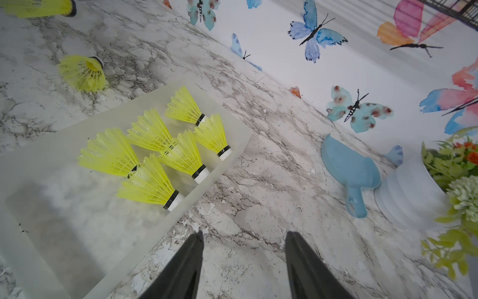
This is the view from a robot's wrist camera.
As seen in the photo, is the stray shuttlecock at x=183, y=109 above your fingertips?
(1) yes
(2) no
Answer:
1
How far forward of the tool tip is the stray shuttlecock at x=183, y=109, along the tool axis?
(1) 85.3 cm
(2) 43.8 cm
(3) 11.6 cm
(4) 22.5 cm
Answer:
4
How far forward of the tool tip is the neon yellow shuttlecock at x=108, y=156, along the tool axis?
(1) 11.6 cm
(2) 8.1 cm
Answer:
1
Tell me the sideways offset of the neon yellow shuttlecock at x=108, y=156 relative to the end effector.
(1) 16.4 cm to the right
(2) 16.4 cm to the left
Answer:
2
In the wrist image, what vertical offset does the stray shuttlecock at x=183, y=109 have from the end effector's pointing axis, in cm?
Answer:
1.5 cm up
